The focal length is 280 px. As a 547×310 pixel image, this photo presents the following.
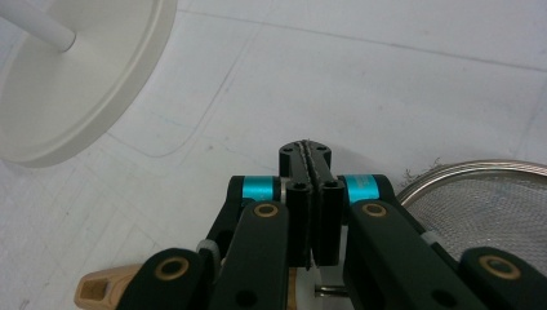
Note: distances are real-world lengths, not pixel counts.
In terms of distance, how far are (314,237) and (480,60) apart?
95 millimetres

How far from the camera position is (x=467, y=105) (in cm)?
10.3

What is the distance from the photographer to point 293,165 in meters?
0.086

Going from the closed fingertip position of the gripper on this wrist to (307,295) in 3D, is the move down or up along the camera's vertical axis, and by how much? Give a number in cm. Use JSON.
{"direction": "down", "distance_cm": 3.8}

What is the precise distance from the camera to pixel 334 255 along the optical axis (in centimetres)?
7.6

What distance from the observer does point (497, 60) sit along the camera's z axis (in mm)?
105

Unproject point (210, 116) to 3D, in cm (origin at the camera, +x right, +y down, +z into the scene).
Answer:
(-3.4, -2.1, 15.5)

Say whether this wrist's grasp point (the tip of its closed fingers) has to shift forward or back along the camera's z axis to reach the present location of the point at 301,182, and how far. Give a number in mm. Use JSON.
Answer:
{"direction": "back", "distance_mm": 35}

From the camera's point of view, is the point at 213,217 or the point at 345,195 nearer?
the point at 345,195

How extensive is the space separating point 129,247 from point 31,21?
0.185m

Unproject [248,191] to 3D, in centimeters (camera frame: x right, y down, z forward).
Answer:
(-0.7, 1.1, 8.3)

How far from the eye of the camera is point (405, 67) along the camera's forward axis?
11.9 cm

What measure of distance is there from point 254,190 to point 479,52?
4.04 inches

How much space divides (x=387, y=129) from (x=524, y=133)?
43mm

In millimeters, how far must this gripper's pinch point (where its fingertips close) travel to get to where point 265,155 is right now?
25

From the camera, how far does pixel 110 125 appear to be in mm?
188

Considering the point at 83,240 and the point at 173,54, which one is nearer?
the point at 83,240

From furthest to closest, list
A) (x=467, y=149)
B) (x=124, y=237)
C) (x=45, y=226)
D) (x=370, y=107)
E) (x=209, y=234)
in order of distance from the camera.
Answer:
1. (x=45, y=226)
2. (x=124, y=237)
3. (x=370, y=107)
4. (x=467, y=149)
5. (x=209, y=234)

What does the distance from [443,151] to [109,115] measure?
0.627 ft

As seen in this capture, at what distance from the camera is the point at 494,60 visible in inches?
4.13

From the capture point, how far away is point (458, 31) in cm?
11.4

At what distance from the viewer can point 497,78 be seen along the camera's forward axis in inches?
4.03

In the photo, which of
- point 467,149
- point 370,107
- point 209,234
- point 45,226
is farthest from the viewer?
point 45,226

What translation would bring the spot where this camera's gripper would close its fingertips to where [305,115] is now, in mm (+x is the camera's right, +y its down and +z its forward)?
(6, -25, 19)

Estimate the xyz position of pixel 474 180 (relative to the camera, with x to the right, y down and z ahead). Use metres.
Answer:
(0.068, 0.009, 0.094)

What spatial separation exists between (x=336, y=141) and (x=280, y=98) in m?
0.037

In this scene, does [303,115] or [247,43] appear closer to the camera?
[303,115]
